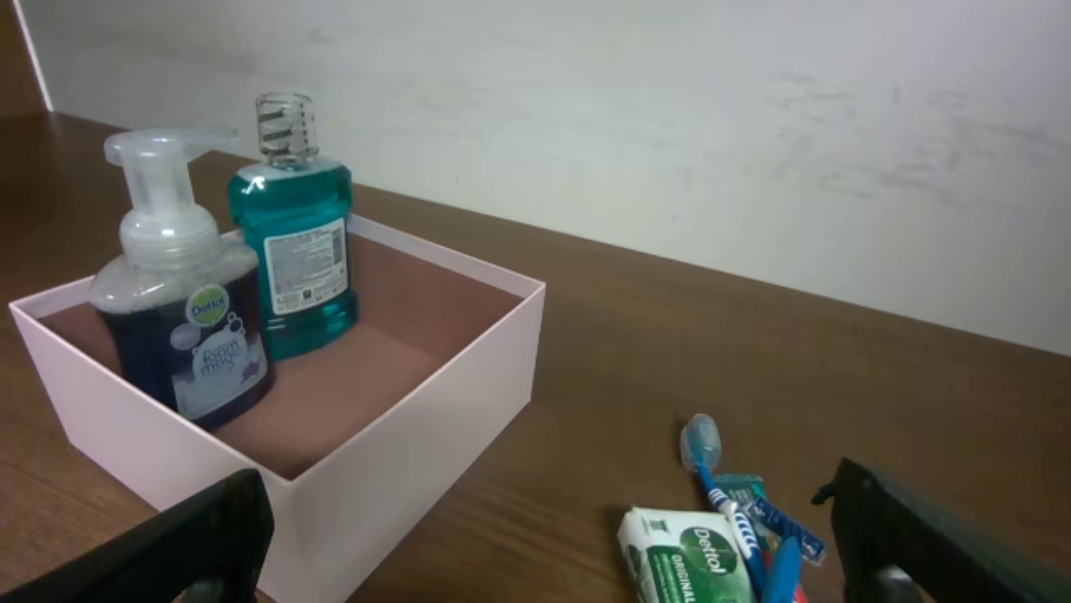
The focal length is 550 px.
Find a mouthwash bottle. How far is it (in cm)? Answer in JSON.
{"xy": [292, 191], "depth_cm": 32.6}
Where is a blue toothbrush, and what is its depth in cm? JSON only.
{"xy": [700, 441], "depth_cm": 33.0}
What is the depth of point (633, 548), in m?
0.252
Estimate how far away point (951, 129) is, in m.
0.475
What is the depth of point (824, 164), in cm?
52.1
